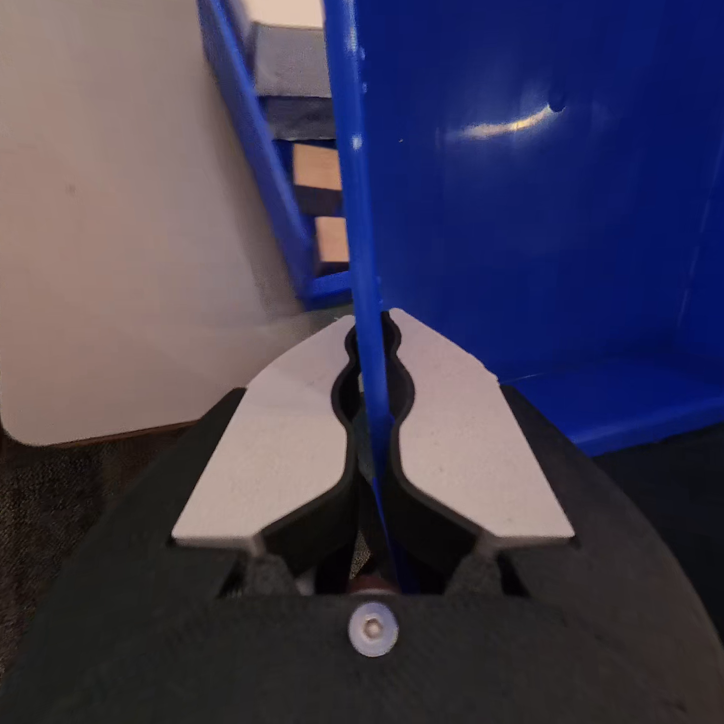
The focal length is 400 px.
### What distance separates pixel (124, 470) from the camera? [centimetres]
It's roughly 90.6 cm from the lens.

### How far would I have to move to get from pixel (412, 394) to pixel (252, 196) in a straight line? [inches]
Close to 12.4 in.

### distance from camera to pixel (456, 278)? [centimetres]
It's 17.8 cm away.

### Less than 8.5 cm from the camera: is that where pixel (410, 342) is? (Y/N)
N

